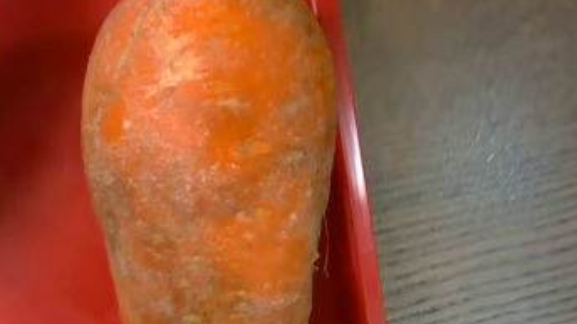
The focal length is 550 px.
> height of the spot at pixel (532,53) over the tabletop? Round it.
0.00 m
